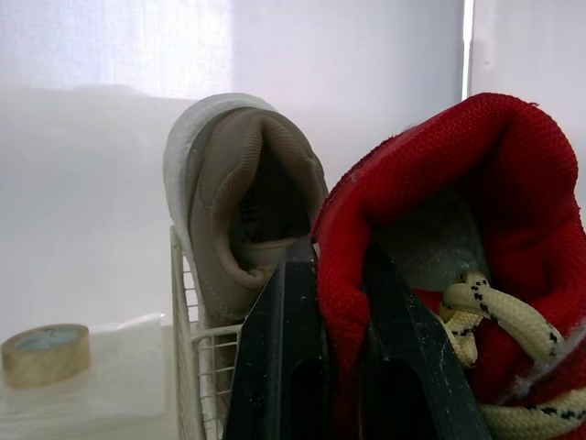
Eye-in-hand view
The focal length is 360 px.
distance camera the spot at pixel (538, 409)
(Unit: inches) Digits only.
2.4
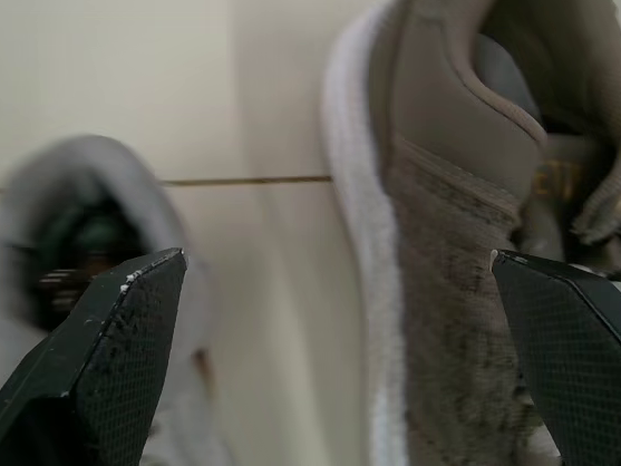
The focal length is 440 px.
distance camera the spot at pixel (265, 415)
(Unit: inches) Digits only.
6.0
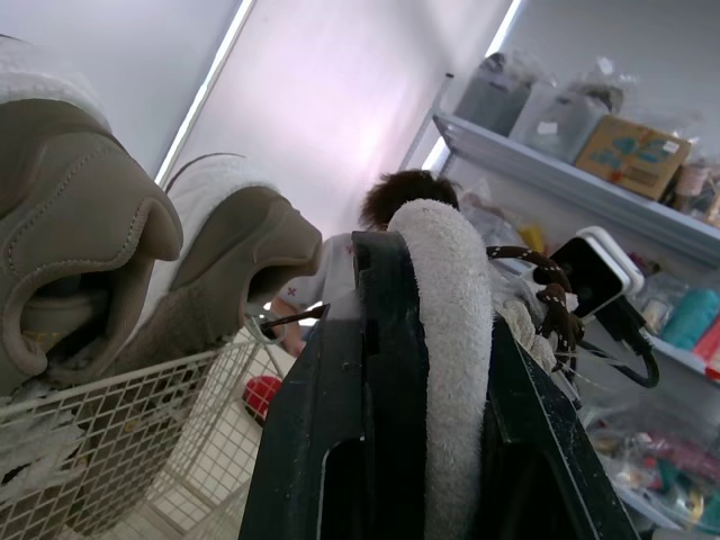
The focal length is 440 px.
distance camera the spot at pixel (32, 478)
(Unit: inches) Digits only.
8.3
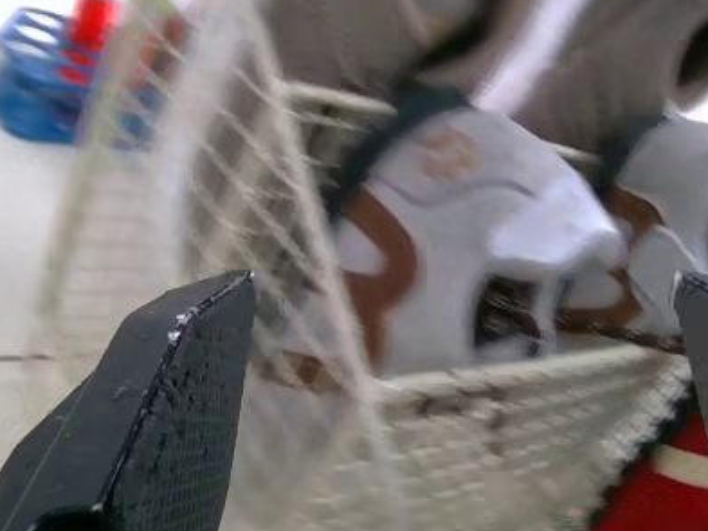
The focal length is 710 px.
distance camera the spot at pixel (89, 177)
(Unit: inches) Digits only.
10.3
